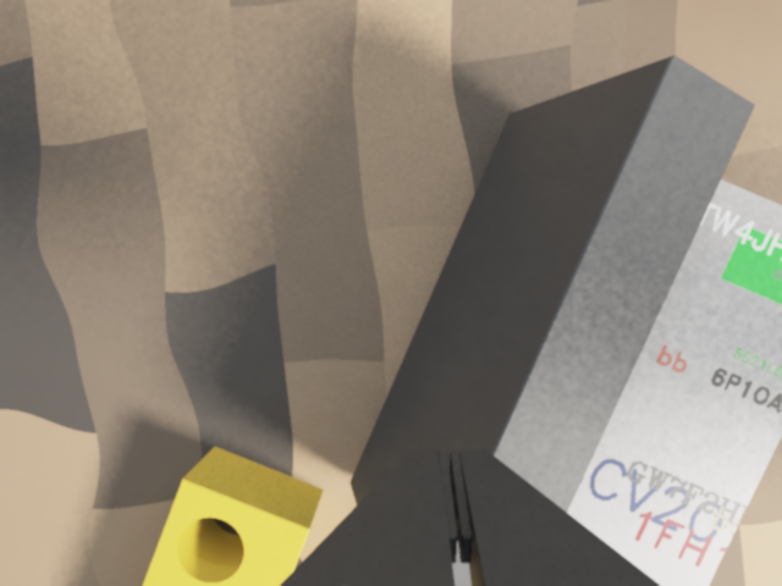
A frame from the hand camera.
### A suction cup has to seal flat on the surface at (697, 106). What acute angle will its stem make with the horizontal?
Roughly 75°

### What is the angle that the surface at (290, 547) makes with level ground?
Roughly 0°

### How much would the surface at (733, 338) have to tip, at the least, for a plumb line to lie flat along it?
Roughly 90°

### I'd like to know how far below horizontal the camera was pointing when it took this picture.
Roughly 86°

